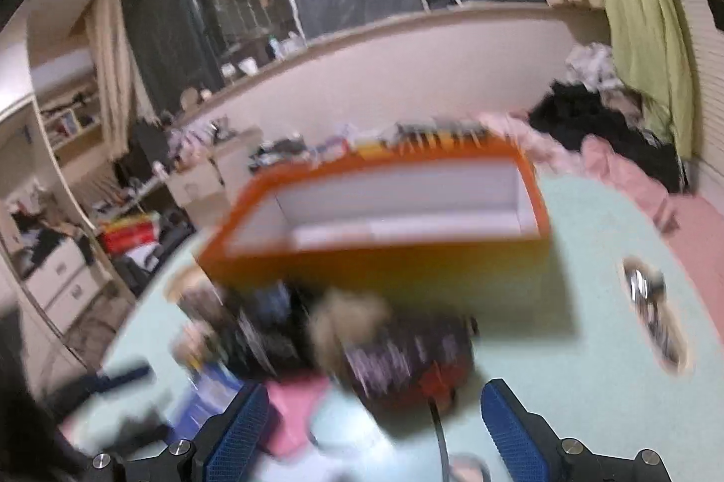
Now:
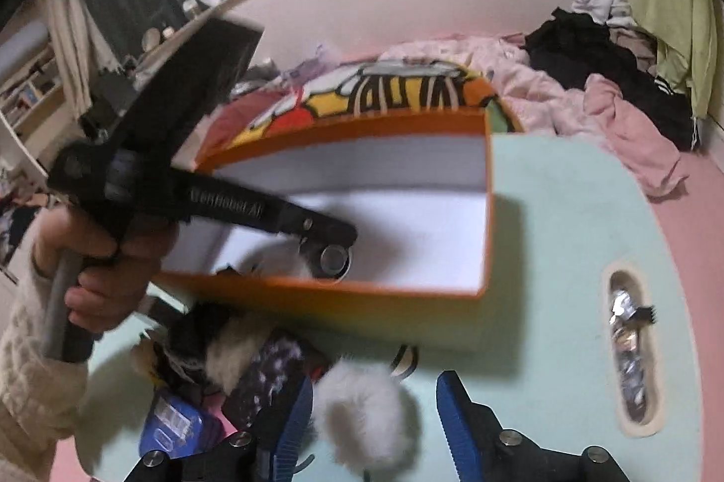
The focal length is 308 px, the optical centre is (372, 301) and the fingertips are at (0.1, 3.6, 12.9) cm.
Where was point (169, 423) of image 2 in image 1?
[212, 399]
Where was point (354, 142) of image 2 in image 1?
[397, 175]
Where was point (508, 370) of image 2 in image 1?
[558, 332]
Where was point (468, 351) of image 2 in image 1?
[528, 311]
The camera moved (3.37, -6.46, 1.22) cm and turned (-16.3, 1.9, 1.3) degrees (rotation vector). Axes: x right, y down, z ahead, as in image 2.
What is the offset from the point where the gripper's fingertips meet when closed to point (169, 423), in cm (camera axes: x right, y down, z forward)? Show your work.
Match in image 1: (212, 399)
Lens distortion: too large to triangulate
Estimated depth: about 15.9 cm
Right of the camera: about -13.5 cm
Down from the camera: about 8.1 cm
From the fingertips = (right, down, depth) - fingertips = (-13.5, 8.1, 15.9) - (0.1, 3.6, 12.9) = (-13.6, 4.5, 3.0) cm
Would closing now pinch that exact spot? no
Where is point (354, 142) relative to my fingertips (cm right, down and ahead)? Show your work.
Match in image 1: (397, 175)
Lens distortion: large, but it mostly cancels out here
Without the rotation = (397, 175) rotated by (16.3, -1.9, -1.3) degrees = (386, 55)
Disparity in y = 55 - 142 = -87 px
Pixels from centre = 55 - 301 = -246 px
Depth = (focal length * move down - pixels from centre * move ahead) / disparity = (308 * (-6.46) - (-246) * 1.22) / (-87) = (-1989.68 - (-300.12)) / (-87) = -1689.56 / (-87) = 19.4 cm
Right of the camera: about -1.3 cm
Down from the camera: about -11.1 cm
From the fingertips = (right, down, depth) - fingertips = (-1.3, -11.1, 19.4) - (0.1, 3.6, 12.9) = (-1.4, -14.7, 6.5) cm
Would closing now pinch that exact spot? no
